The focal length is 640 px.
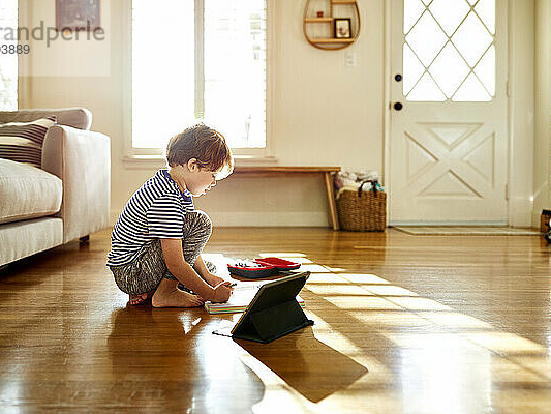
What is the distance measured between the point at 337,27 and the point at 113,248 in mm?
3548

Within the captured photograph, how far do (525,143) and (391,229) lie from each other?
1.35m

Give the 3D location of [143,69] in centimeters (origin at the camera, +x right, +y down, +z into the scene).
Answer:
(-102, -105, 492)

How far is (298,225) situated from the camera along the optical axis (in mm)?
5062

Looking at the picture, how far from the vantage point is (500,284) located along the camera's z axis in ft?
7.63

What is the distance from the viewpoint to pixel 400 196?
5115 millimetres

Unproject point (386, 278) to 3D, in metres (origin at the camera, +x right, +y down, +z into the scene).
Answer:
(0.42, 0.27, 2.44)

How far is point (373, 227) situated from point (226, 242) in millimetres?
1341

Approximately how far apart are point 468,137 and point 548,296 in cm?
325

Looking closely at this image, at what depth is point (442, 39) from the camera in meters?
5.09

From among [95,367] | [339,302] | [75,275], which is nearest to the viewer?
[95,367]

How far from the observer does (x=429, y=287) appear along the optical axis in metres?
2.26

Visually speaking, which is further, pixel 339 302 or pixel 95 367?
pixel 339 302

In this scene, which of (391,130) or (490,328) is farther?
(391,130)

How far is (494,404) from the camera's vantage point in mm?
1084

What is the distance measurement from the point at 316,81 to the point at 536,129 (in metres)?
1.77

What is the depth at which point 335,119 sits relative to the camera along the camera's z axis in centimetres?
507

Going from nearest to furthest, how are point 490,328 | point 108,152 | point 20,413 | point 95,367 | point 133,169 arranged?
1. point 20,413
2. point 95,367
3. point 490,328
4. point 108,152
5. point 133,169

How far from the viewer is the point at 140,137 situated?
495cm

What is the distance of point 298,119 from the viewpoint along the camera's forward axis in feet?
16.6

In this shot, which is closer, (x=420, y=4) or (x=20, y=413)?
(x=20, y=413)

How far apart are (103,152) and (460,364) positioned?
9.36 ft

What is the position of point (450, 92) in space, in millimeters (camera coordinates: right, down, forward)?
(1383, -904, 5122)
